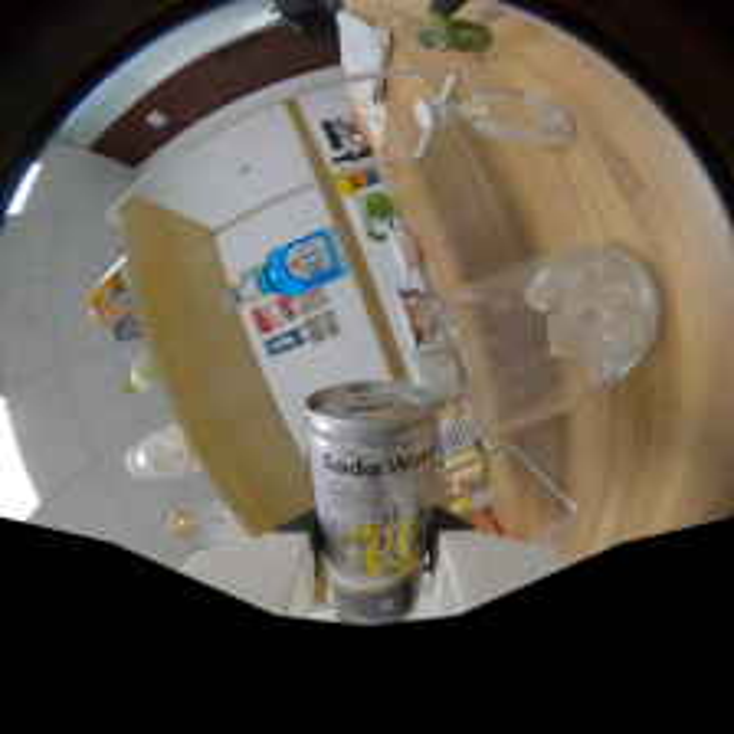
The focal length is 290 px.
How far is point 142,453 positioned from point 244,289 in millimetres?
209

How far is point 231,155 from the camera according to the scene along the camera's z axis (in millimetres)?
1672

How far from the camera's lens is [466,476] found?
0.652 metres

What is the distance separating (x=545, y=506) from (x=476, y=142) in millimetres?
474

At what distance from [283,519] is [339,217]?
0.950ft

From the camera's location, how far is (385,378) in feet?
6.846

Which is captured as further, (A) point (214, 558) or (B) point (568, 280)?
(B) point (568, 280)

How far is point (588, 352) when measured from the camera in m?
0.085

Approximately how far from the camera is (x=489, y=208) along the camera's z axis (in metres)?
0.239

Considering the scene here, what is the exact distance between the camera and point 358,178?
0.539 m

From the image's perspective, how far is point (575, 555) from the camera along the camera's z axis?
23.6cm

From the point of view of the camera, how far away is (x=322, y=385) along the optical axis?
6.847 ft

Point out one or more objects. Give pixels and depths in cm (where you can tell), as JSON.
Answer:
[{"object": "small dish", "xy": [404, 247], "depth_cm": 55.3}, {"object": "clear glass", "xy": [558, 335]}, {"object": "wooden table", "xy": [656, 247]}, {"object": "white panel", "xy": [355, 345], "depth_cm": 203.4}, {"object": "can", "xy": [371, 493], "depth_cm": 8.7}]

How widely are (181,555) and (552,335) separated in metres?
2.167

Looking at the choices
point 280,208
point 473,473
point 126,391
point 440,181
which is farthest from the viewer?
point 280,208

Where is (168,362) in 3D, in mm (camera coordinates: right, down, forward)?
(-159, -6, 189)

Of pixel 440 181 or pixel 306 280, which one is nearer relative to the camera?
pixel 306 280

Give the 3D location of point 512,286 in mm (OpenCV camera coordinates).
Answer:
(54, -31, 93)
